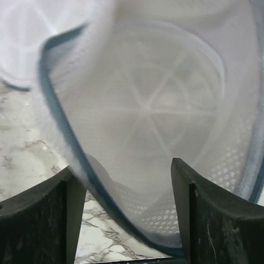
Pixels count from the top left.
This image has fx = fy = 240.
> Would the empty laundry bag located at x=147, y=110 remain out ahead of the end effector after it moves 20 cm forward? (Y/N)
N.
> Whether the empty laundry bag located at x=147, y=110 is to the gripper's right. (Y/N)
Y.
